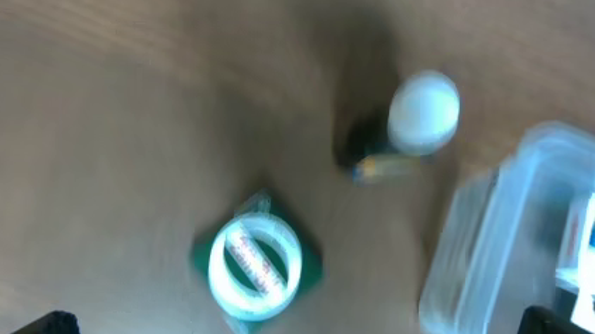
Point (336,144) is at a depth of 32.9 centimeters.
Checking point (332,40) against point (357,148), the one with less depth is point (357,148).
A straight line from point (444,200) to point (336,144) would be 8.8 centimeters long.
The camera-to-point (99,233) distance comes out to 29.6 centimeters.
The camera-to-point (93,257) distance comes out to 29.3 centimeters.
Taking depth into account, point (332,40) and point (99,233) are 21.4 centimeters apart.
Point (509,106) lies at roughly 35.4 centimeters from the camera.
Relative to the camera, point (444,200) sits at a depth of 33.1 centimeters.
